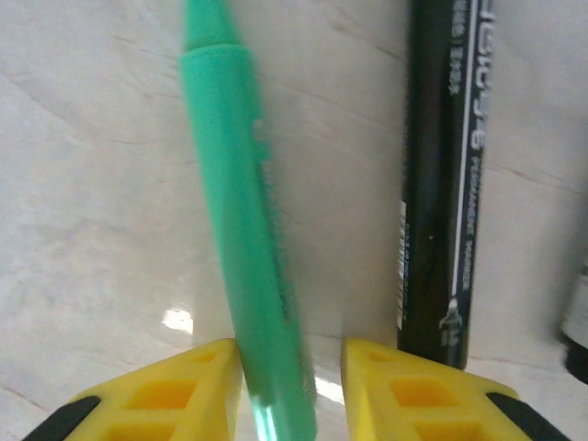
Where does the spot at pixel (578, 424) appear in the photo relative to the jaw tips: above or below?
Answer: Below.
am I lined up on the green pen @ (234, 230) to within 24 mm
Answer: No.
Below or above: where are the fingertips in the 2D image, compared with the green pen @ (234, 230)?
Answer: Below.
